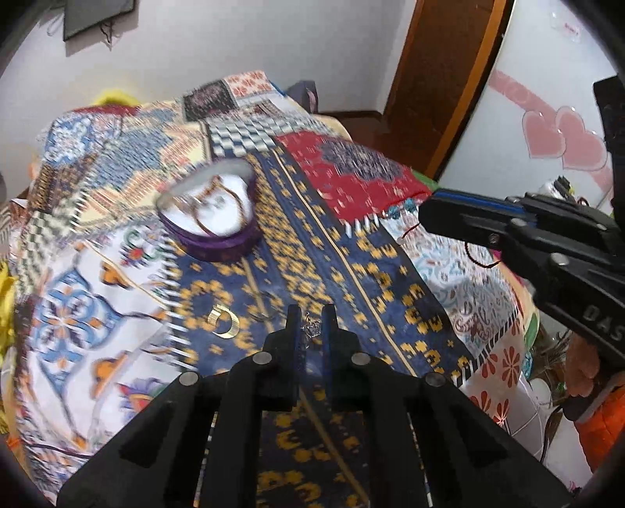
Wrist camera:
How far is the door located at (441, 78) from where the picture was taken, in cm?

That's 119.7 cm.

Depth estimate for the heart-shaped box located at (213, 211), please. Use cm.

19.1 cm.

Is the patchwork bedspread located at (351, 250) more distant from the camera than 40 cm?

no

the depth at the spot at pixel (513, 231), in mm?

It's 67 mm away.

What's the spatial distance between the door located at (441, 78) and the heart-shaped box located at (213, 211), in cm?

I get 185.9 cm.

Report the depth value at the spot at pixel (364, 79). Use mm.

1535 mm.

